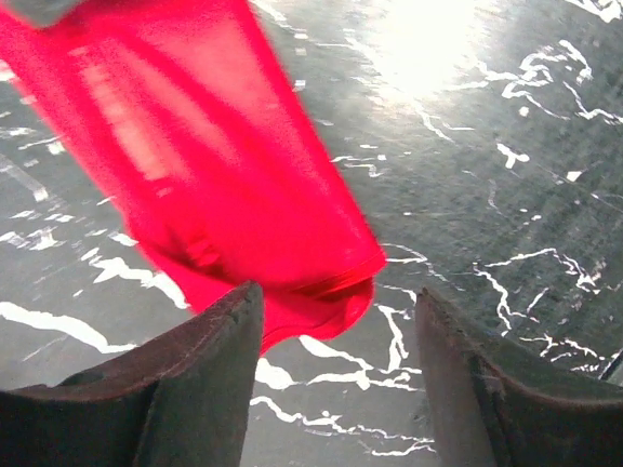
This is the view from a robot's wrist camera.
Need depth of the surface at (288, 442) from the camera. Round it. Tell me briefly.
It's 26 centimetres away.

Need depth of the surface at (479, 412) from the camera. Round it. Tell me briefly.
It's 8 centimetres away.

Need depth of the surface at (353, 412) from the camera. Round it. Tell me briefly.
It's 26 centimetres away.

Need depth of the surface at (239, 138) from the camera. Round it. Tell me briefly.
It's 19 centimetres away.

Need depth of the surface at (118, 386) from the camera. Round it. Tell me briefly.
It's 7 centimetres away.

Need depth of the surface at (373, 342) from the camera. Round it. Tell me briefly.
It's 24 centimetres away.

